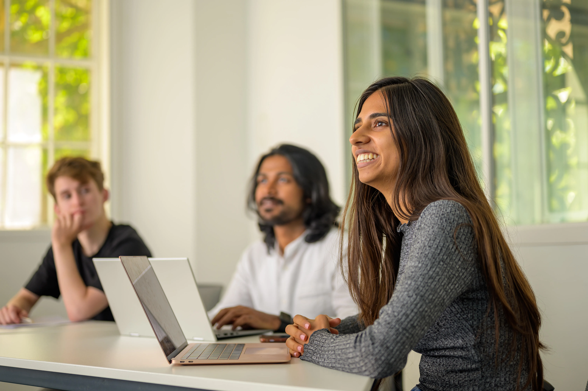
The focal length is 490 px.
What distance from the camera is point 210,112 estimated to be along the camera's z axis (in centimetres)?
365

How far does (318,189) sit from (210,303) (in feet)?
2.65

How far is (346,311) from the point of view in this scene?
1.84 meters

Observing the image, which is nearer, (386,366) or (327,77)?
(386,366)

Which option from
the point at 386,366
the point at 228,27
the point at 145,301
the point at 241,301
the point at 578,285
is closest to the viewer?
the point at 386,366

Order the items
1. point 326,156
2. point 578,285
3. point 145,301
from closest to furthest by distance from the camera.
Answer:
point 145,301, point 578,285, point 326,156

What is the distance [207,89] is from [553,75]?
8.16ft

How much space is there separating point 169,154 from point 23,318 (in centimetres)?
197

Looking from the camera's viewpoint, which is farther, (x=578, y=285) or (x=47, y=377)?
(x=578, y=285)

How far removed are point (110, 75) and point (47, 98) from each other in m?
0.49

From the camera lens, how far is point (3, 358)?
113 cm

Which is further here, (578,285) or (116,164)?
(116,164)

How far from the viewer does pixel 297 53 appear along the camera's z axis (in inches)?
134

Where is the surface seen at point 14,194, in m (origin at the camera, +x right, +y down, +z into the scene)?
(-1.97, -0.01, 3.43)

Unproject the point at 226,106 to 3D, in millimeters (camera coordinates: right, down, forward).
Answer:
(-518, -683, 3748)

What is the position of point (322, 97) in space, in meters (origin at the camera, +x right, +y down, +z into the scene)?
(0.19, -0.64, 3.16)

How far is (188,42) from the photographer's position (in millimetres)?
3600

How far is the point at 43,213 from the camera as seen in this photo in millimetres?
3494

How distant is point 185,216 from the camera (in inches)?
139

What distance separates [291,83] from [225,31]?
770mm

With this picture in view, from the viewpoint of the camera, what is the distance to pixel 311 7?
10.7 ft

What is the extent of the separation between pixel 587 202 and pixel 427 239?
3.36 ft

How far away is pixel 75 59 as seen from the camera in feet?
12.0
